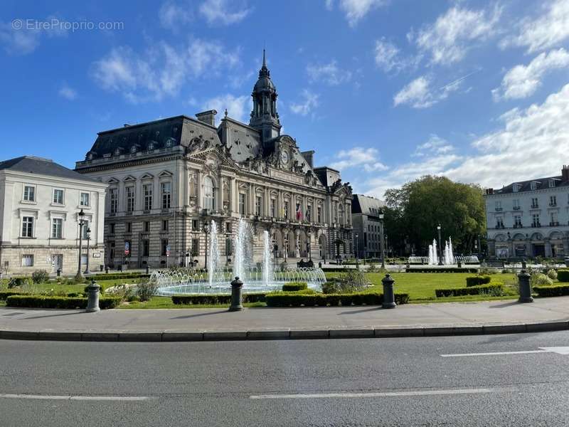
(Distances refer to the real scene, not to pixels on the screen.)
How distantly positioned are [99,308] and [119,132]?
59.1 m

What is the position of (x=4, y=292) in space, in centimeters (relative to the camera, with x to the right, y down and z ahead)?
(-1236, 350, 1958)

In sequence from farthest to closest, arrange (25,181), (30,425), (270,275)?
(25,181)
(270,275)
(30,425)

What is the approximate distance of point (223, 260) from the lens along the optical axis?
66.8 metres

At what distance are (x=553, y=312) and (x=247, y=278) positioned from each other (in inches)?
949

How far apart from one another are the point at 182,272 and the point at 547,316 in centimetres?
3160

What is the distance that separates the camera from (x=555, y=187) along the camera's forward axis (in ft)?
258

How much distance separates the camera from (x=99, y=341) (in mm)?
11508

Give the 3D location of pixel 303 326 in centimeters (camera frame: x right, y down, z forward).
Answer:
(52, 308, 1212)

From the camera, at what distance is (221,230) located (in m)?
67.6

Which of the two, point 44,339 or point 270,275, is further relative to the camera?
point 270,275

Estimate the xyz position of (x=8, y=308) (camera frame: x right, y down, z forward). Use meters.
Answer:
(-10.85, 3.73, 17.41)

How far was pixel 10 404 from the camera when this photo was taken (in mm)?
6277

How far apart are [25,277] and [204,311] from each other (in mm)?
20032

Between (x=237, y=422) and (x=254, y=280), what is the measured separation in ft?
89.7

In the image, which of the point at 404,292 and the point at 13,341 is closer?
the point at 13,341

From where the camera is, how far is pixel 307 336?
1140 cm

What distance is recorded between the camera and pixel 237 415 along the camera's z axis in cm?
577

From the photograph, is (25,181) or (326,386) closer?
(326,386)

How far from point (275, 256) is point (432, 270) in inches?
1562

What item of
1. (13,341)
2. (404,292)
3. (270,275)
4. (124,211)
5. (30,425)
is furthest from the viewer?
(124,211)

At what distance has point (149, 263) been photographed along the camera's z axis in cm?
6150

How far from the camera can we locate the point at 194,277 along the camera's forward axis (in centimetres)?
3597
